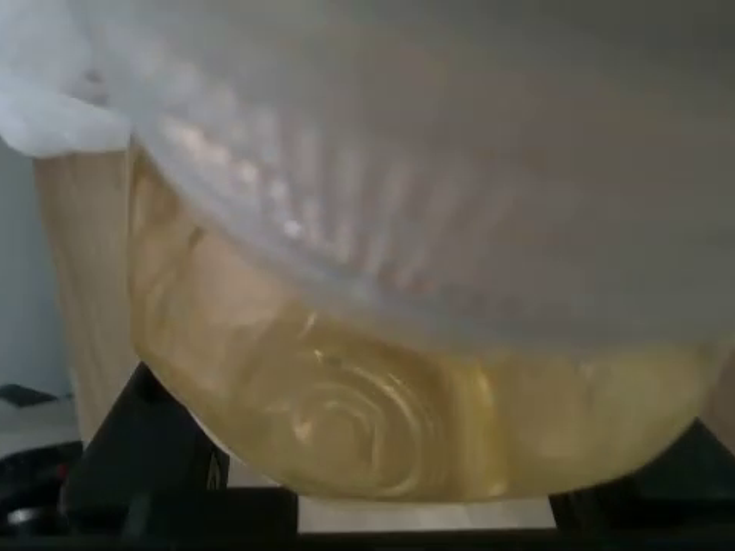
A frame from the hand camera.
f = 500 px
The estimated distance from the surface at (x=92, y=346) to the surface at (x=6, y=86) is twenty-three centimetres.
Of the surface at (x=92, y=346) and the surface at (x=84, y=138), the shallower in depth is the surface at (x=92, y=346).
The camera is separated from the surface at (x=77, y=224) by thirty-five centimetres.
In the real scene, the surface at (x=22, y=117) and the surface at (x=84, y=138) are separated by five centimetres, point to point.
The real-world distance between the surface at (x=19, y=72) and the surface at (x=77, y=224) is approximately fourteen centimetres.
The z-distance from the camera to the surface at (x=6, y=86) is thirty-seven centimetres.
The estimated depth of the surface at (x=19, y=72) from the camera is thirty-seven centimetres.
